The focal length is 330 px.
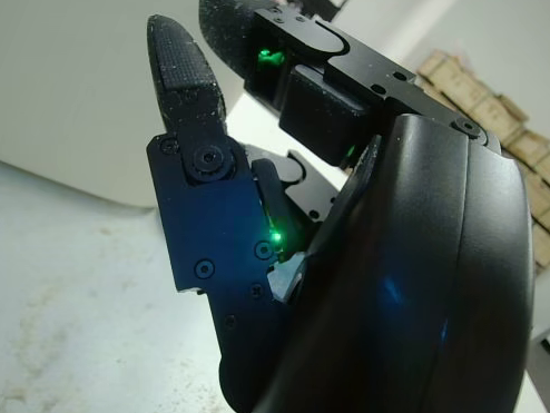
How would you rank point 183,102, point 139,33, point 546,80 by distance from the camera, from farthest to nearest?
point 546,80 → point 139,33 → point 183,102

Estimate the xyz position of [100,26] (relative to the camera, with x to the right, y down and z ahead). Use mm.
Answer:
(-98, -102, 189)

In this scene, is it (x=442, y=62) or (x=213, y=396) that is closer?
(x=213, y=396)

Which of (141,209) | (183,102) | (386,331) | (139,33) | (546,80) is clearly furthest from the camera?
(546,80)

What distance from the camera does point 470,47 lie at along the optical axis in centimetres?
280.3

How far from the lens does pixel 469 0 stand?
8.980ft

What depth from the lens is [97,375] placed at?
0.601 feet

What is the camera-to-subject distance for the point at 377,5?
10.283ft

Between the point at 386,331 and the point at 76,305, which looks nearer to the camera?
the point at 386,331

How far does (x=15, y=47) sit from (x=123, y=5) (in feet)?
0.218

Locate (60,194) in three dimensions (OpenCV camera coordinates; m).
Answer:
(-0.154, -0.009, 0.249)

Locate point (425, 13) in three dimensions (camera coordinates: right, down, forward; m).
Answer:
(1.423, -1.819, 3.001)

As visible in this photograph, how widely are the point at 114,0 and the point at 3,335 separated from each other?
0.181m

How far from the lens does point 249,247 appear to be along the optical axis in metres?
0.073

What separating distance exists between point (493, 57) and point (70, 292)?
3.539 metres

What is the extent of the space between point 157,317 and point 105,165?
114 mm

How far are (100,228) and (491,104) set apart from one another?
326.9cm

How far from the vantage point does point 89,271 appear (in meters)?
0.220

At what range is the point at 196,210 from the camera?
0.243ft

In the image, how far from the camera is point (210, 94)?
0.253 feet

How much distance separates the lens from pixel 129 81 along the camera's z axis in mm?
212

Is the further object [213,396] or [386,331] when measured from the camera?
[213,396]

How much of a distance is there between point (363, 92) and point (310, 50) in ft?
0.063
